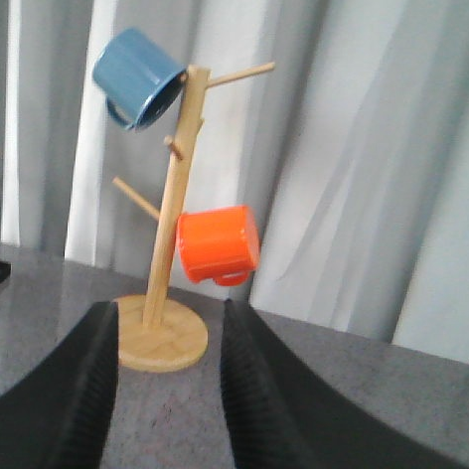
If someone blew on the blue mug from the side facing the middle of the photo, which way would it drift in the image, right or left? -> left
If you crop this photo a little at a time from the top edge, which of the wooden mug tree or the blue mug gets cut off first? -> the blue mug
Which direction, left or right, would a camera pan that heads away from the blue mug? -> right
